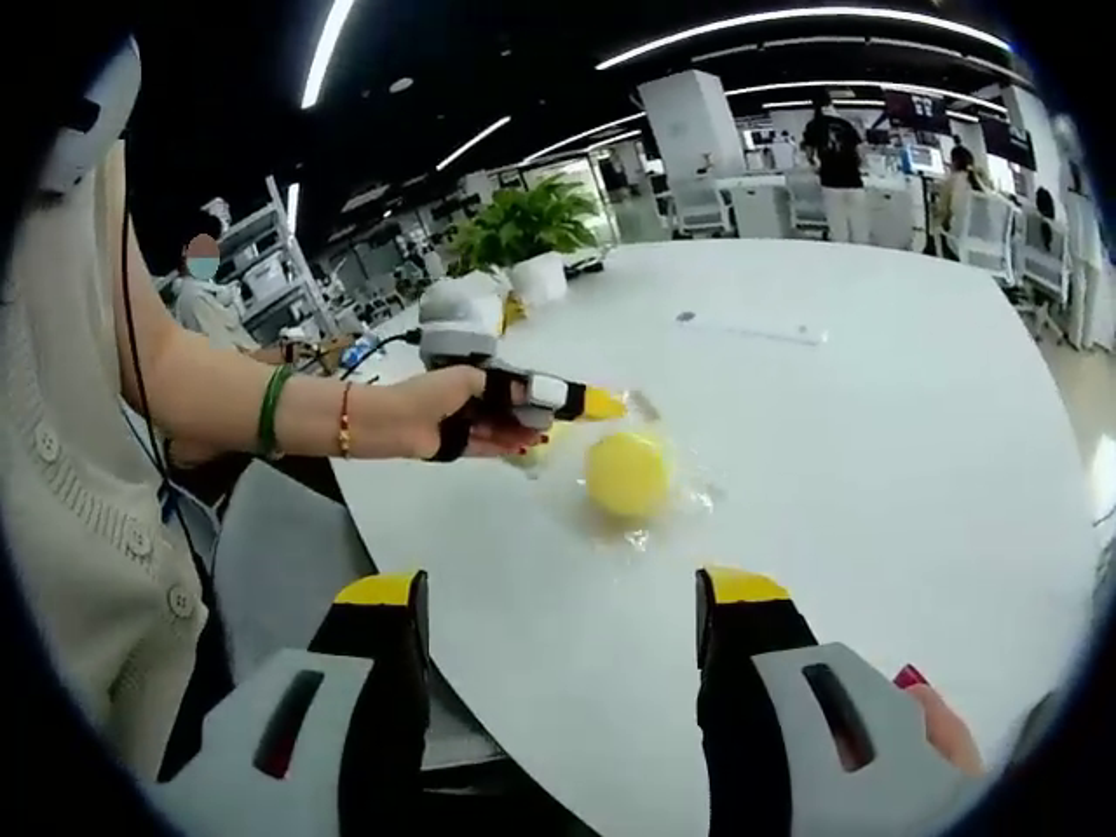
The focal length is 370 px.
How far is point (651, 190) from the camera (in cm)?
481.5
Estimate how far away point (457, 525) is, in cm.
37.9
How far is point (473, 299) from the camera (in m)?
0.292
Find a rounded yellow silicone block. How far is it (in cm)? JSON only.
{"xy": [630, 469], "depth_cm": 29.0}
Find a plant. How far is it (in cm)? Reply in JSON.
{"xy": [525, 225], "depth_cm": 79.9}
